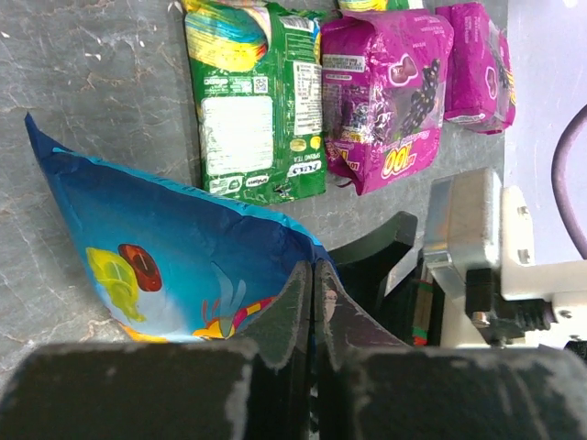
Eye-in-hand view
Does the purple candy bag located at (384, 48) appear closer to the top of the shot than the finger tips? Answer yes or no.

yes

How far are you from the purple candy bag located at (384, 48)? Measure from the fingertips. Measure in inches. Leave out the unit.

9.7

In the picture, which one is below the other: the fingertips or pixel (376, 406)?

pixel (376, 406)

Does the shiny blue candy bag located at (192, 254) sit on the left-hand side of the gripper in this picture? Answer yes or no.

yes

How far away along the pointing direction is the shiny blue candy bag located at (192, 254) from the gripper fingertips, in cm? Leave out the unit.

2.3

